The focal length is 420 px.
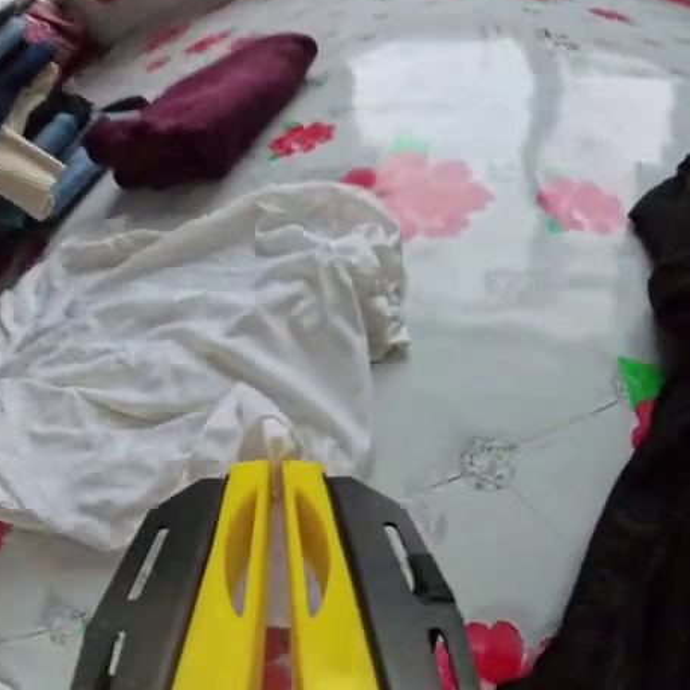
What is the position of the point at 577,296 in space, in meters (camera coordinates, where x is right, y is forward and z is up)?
(0.207, 0.367, 0.053)

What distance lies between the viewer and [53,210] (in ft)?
2.307

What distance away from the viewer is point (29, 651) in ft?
0.897

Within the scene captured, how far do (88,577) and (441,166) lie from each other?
1.926 ft

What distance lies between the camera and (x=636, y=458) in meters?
0.258

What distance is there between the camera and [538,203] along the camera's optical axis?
1.434ft

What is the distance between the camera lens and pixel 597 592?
0.208 m

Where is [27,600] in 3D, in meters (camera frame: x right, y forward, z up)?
(-0.337, 0.310, -0.254)

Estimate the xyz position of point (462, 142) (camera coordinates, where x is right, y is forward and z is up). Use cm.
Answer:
(15.1, 51.9, 25.6)

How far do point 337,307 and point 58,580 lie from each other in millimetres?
385

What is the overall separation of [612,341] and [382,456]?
0.723ft

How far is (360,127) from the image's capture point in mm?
587

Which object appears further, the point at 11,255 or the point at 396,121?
the point at 11,255

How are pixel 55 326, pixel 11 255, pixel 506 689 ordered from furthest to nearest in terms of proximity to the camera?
pixel 11 255, pixel 55 326, pixel 506 689

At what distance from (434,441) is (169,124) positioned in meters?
0.560

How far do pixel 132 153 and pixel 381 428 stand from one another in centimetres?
57.1

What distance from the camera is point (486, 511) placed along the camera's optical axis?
285 mm

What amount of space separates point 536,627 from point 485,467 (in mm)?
119

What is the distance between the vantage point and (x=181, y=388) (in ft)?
1.312

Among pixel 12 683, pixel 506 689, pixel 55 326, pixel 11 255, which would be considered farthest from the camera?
pixel 11 255

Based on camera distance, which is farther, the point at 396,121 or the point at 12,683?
the point at 396,121

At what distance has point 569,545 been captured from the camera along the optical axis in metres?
0.258
